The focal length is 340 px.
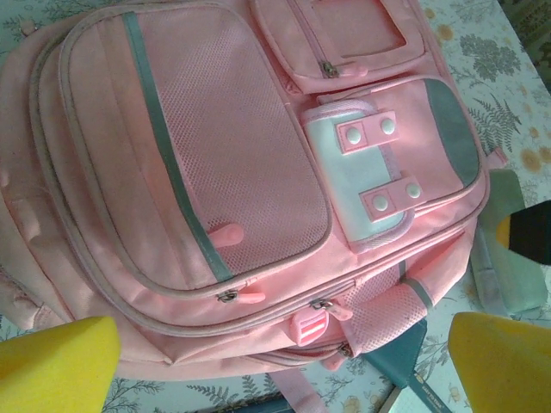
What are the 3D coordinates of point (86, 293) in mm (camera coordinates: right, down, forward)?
(-123, 56, 214)

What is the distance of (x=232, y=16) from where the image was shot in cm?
27.1

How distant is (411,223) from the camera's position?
272 mm

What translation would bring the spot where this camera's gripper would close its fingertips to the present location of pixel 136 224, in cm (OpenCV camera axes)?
(-8.9, -2.4, 11.2)

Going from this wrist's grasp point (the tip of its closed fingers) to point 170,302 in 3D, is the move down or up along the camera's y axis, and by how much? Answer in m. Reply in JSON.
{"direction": "down", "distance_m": 0.030}

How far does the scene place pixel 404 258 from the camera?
298mm

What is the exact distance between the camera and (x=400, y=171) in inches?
11.16

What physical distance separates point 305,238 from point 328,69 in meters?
0.144

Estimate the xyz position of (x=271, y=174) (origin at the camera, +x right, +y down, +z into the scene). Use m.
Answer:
(-0.005, -0.023, 0.239)

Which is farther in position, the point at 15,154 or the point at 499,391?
the point at 15,154

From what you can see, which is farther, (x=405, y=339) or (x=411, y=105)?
(x=405, y=339)

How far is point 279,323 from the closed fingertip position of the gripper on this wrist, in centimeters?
17.7

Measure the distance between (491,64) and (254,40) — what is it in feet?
1.545

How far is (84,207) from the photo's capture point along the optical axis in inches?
8.64

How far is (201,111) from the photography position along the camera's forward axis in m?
0.236

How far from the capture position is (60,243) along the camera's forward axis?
217 millimetres

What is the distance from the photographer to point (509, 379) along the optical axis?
0.233 feet

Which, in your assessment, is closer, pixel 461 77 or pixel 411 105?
pixel 411 105

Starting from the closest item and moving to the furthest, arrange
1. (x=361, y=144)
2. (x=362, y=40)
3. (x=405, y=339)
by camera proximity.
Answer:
1. (x=361, y=144)
2. (x=362, y=40)
3. (x=405, y=339)

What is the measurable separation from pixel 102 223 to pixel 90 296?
4.9cm

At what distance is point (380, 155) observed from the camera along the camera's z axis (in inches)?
10.99

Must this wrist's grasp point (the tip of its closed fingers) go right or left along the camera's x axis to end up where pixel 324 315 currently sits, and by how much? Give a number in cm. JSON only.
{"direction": "right", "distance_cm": 3.5}

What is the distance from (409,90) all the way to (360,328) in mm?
215

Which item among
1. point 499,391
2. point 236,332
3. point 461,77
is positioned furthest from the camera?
point 461,77

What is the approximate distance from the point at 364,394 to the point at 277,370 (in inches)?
4.11

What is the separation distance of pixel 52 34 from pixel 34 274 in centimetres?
17.9

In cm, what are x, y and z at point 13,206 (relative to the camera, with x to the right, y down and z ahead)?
(-16.7, -0.1, 20.9)
